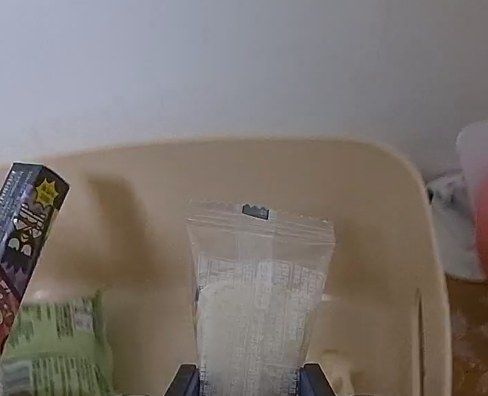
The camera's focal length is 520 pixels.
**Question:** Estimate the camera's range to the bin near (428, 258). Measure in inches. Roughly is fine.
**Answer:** Approximately 7 inches.

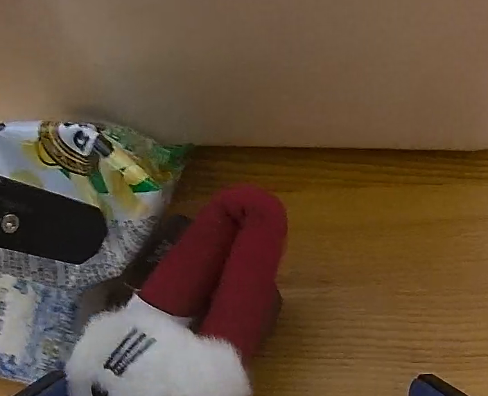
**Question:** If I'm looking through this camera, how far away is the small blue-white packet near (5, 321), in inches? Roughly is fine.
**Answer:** Approximately 7 inches.

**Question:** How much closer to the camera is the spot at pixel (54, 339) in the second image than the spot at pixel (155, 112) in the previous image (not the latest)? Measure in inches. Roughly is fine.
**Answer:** 6 inches.

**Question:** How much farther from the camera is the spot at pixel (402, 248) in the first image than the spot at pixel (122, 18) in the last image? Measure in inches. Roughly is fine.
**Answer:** 3 inches.

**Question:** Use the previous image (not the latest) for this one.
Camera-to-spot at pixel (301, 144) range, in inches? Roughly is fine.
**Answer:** Approximately 10 inches.

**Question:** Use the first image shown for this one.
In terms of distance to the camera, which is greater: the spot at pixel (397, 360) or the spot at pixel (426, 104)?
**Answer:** The spot at pixel (426, 104).

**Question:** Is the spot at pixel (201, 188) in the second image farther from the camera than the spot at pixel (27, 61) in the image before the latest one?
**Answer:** No.

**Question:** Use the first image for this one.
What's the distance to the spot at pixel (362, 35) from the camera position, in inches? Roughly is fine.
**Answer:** Approximately 11 inches.

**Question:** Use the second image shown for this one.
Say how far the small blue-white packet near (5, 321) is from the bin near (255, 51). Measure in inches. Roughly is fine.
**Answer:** Approximately 5 inches.

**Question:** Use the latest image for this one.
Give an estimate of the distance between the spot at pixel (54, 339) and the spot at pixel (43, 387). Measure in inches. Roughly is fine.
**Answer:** Approximately 3 inches.

